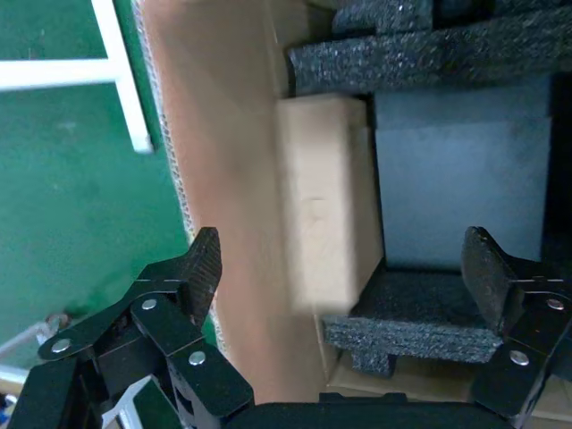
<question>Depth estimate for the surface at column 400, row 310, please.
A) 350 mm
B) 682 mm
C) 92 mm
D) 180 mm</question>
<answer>A) 350 mm</answer>
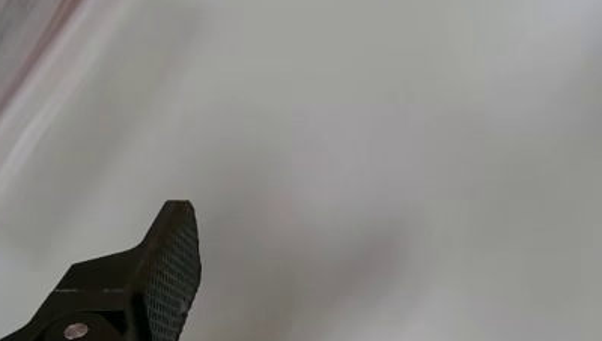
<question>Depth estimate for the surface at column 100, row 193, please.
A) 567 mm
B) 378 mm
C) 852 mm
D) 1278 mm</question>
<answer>B) 378 mm</answer>
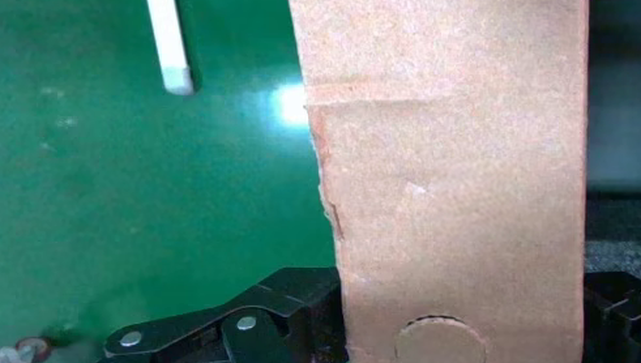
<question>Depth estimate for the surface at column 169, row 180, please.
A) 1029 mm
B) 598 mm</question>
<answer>A) 1029 mm</answer>
